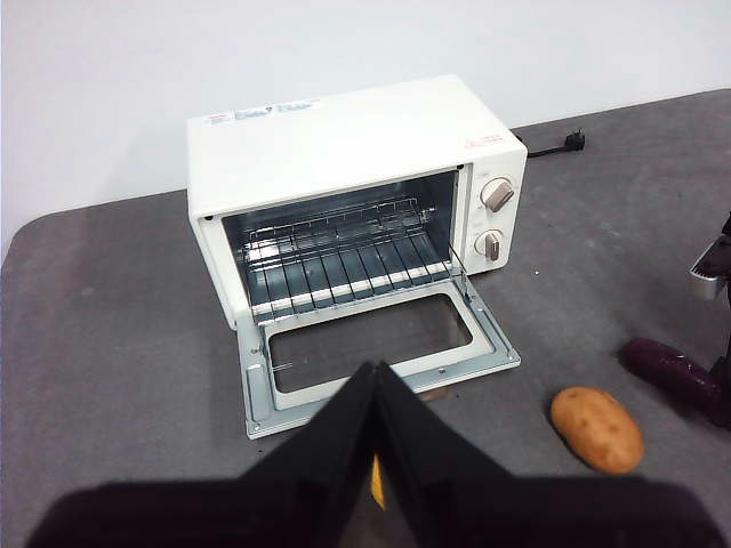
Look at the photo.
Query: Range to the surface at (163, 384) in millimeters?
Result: 603
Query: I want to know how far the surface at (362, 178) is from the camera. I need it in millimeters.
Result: 529
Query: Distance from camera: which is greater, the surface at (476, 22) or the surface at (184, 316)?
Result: surface at (476, 22)
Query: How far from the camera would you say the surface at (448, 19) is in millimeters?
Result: 823
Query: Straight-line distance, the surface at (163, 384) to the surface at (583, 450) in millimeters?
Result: 456
